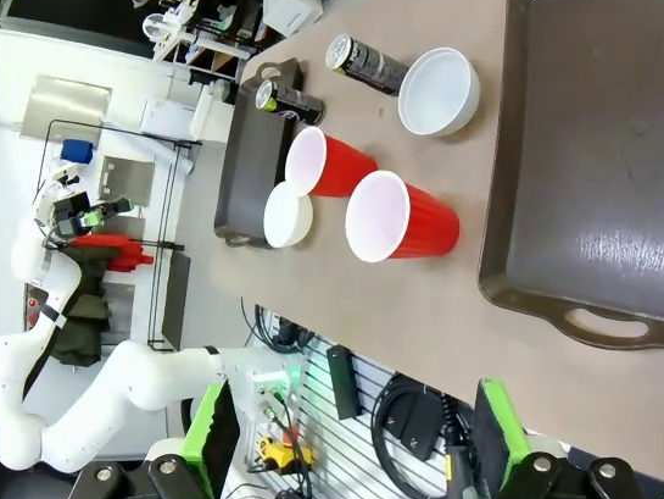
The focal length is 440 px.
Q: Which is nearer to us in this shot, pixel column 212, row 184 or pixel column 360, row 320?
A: Pixel column 360, row 320.
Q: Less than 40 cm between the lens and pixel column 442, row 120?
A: No.
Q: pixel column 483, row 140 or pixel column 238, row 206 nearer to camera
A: Pixel column 483, row 140.
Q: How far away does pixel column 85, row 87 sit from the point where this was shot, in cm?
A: 337.4 cm.
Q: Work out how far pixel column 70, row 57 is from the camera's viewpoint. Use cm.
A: 322.4 cm.
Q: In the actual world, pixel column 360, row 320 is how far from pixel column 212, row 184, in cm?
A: 326.2 cm.
